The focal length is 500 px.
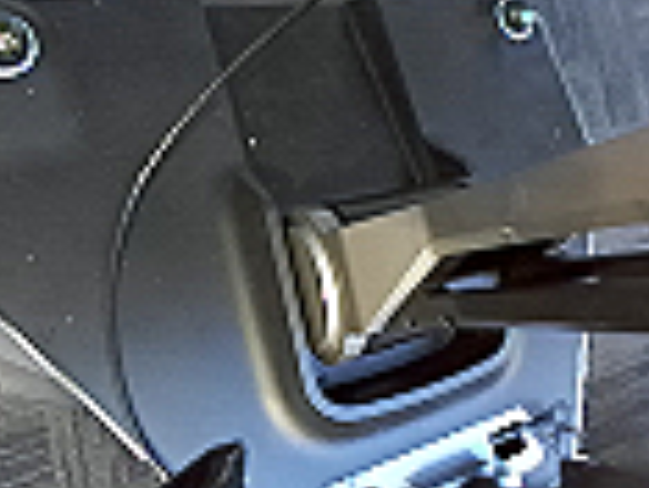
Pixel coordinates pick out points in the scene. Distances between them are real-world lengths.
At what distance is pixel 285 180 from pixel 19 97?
9.18 inches

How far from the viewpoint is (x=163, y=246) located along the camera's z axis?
402 mm

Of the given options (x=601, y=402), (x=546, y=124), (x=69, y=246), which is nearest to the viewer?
(x=69, y=246)

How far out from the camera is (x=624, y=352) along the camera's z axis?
1069 mm

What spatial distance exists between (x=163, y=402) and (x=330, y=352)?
13.3 cm

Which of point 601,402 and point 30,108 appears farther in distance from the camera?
point 601,402

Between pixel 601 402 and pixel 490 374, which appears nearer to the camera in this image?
pixel 490 374

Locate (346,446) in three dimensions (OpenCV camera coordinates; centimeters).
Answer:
(1.8, 17.0, 41.3)

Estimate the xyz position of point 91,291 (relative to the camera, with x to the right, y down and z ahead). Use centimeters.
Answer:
(-17.9, 3.6, 37.4)

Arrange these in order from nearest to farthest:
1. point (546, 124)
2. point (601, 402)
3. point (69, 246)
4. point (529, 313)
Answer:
1. point (529, 313)
2. point (69, 246)
3. point (546, 124)
4. point (601, 402)

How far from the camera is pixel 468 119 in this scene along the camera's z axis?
56.0 cm

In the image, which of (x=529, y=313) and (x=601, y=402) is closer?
(x=529, y=313)

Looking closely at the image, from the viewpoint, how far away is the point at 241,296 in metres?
0.41

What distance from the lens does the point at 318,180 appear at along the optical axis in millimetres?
497

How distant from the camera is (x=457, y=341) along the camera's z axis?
51.5 centimetres

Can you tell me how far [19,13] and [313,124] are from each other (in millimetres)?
274

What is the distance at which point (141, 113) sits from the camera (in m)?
0.42

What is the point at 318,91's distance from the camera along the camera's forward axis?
1.763ft

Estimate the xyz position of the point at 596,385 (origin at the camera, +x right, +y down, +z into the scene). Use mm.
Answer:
(553, 289, 1026)

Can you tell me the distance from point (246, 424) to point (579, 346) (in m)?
0.37

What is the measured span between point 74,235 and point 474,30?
19.41 inches

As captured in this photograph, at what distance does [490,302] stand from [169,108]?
0.32 meters

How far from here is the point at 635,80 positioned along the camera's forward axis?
1146 mm
